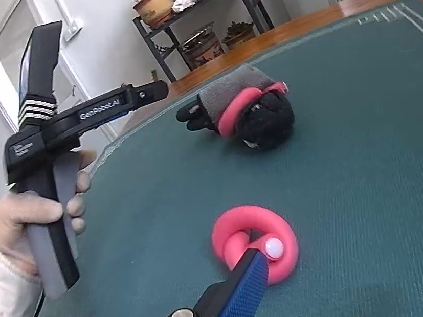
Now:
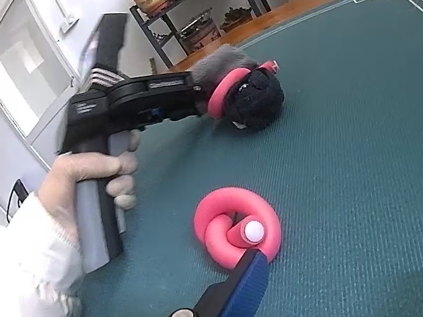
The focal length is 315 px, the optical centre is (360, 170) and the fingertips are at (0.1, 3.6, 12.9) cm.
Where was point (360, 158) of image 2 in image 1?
[368, 178]
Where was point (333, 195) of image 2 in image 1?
[344, 214]
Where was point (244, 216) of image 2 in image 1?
[263, 234]
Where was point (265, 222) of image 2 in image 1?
[284, 239]
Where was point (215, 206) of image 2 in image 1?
[234, 224]
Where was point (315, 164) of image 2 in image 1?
[326, 183]
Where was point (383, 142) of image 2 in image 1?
[391, 164]
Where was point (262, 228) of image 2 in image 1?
[282, 245]
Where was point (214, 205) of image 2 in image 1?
[232, 223]
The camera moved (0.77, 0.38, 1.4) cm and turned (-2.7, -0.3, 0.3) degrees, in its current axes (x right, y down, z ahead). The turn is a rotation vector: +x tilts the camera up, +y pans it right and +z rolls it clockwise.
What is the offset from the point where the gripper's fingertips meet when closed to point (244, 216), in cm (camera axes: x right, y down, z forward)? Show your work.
Same point in image 1: (263, 234)
Lens distortion: small
Without the rotation = (263, 234) rotated by (2.7, 0.3, -0.3) degrees = (266, 219)
Disparity in x = 266 - 244 = 22 px
Pixels from centre = 266 - 360 = -94 px
Depth = (focal length * move right - pixels from centre * move ahead) / disparity = (315 * 0.77 - (-94) * 1.4) / 22 = (242.55 - (-131.6)) / 22 = 374.15 / 22 = 17.0 cm
Right of the camera ≈ -6.6 cm
Down from the camera ≈ 2.6 cm
Offset = (right, down, depth) - fingertips = (-6.6, 2.6, 17.0) - (0.1, 3.6, 12.9) = (-6.7, -1.0, 4.1) cm
Is that point where the fingertips would close? no
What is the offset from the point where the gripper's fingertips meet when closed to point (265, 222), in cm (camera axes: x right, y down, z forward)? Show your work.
Same point in image 1: (284, 239)
Lens distortion: small
Without the rotation = (284, 239) rotated by (2.7, 0.3, -0.3) degrees = (287, 224)
Disparity in x = 287 - 265 = 22 px
Pixels from centre = 287 - 360 = -73 px
Depth = (focal length * move right - pixels from centre * move ahead) / disparity = (315 * 0.77 - (-73) * 1.4) / 22 = (242.55 - (-102.2)) / 22 = 344.75 / 22 = 15.7 cm
Right of the camera ≈ -4.9 cm
Down from the camera ≈ 2.7 cm
Offset = (right, down, depth) - fingertips = (-4.9, 2.7, 15.7) - (0.1, 3.6, 12.9) = (-5.0, -0.9, 2.8) cm
Is that point where the fingertips would close? no
